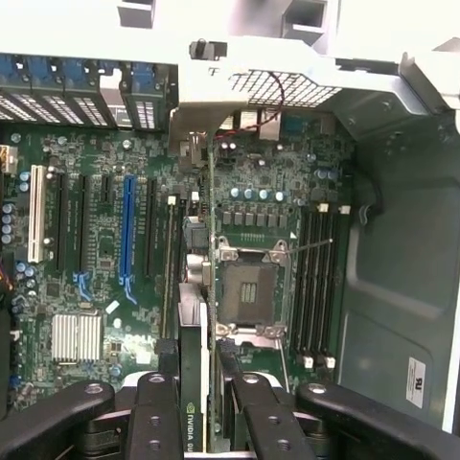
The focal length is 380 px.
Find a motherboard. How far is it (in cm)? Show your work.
Location: (106, 218)
Endpoints: (13, 267), (345, 249)
Apparent size = √((345 - 13)² + (267 - 249)²) = 332 px
Real size ≈ 30.7 cm
Distance = focal length × real size / apparent size = 380 × 30.7 / 332 = 35.1 cm
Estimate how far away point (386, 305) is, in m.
0.29
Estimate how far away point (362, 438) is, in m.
0.09
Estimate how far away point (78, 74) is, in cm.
22.4
